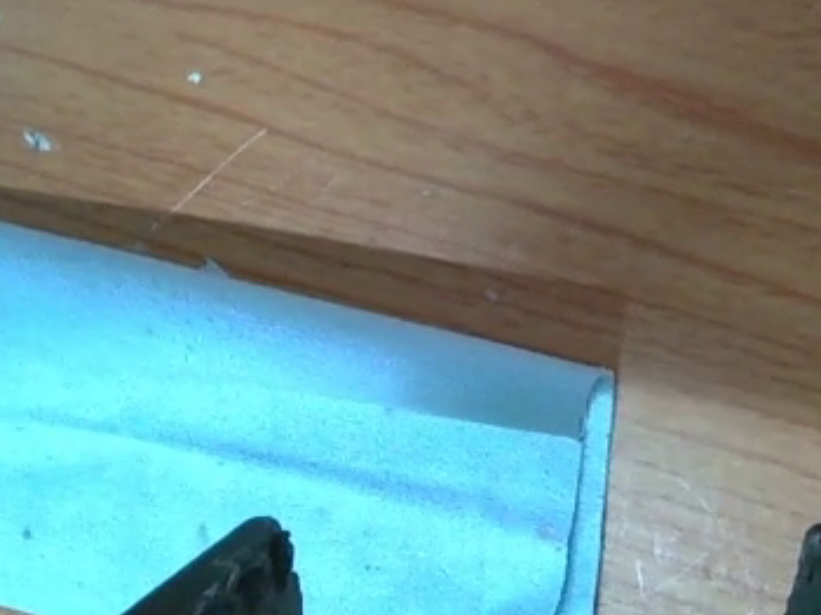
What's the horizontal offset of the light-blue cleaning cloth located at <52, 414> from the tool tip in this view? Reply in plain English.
In the left-right direction, the light-blue cleaning cloth located at <52, 414> is displaced from the claw by 0.079 m to the left.
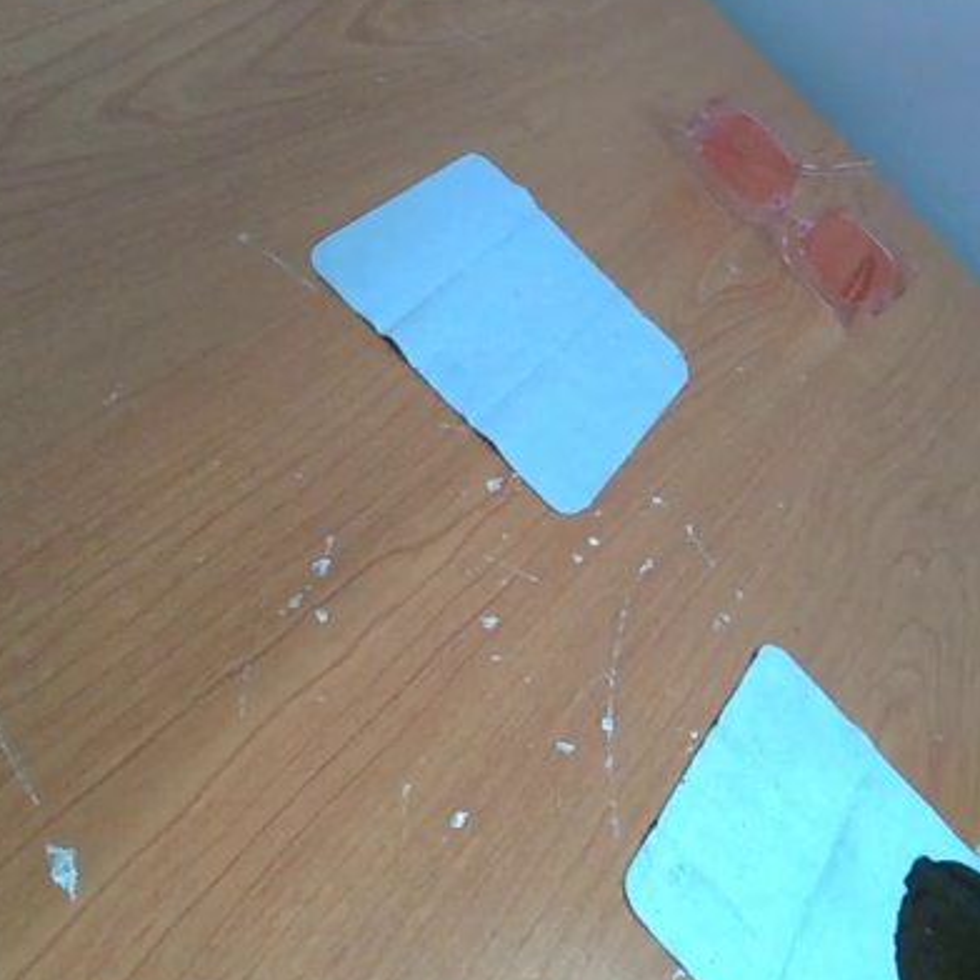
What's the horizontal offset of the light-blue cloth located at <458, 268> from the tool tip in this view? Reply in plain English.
In the left-right direction, the light-blue cloth located at <458, 268> is displaced from the claw by 0.013 m to the right.
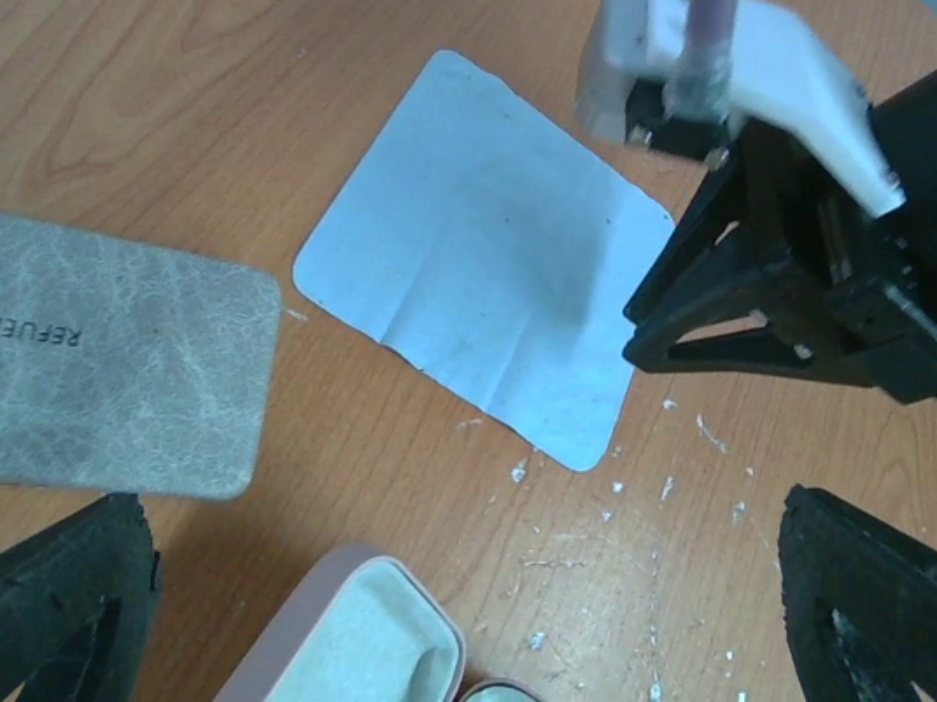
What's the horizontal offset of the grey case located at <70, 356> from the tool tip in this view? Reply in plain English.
In the left-right direction, the grey case located at <70, 356> is displaced from the claw by 0.098 m to the left.
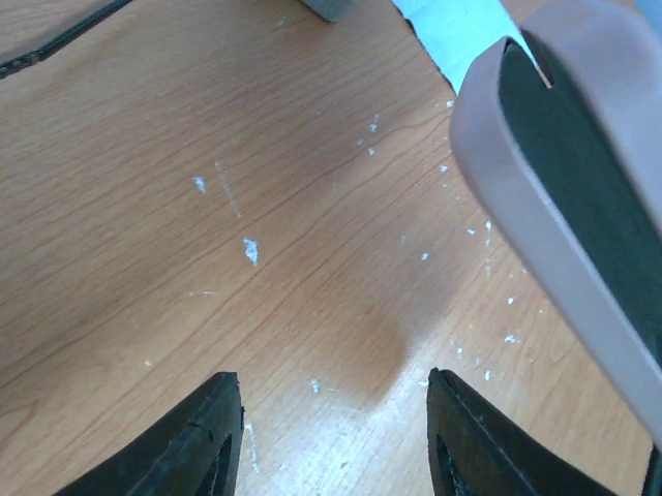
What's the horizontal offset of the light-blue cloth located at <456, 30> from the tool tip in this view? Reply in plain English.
In the left-right direction, the light-blue cloth located at <456, 30> is displaced from the claw by 0.098 m to the right.
